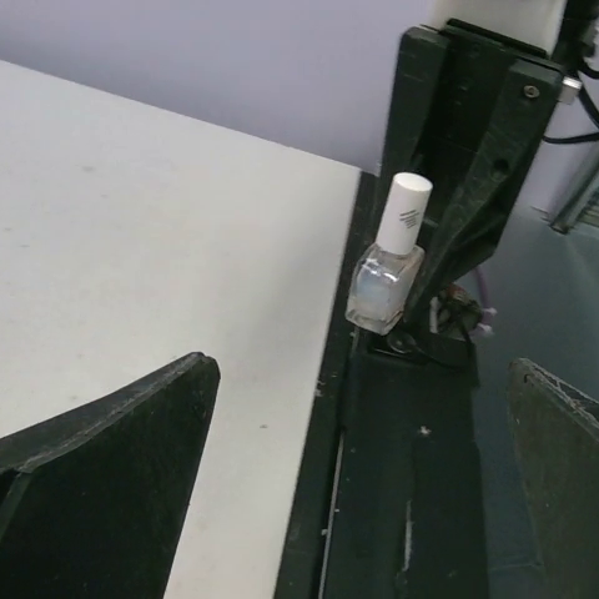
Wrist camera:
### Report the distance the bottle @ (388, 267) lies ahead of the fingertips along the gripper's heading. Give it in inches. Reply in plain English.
The fingertips would draw even with the bottle @ (388, 267) after a forward move of 2.9 inches.

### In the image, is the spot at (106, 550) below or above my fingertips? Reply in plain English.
In the image, the spot at (106, 550) is below the fingertips.

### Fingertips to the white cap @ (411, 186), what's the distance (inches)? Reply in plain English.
Measured at the fingertips, my distance to the white cap @ (411, 186) is 3.5 inches.

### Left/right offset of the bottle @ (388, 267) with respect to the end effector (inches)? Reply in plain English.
Centering the tool tip on the bottle @ (388, 267) calls for a sideways translation of 0.4 inches right.

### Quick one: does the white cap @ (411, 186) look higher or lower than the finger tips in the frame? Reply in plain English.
The white cap @ (411, 186) is higher in the frame.

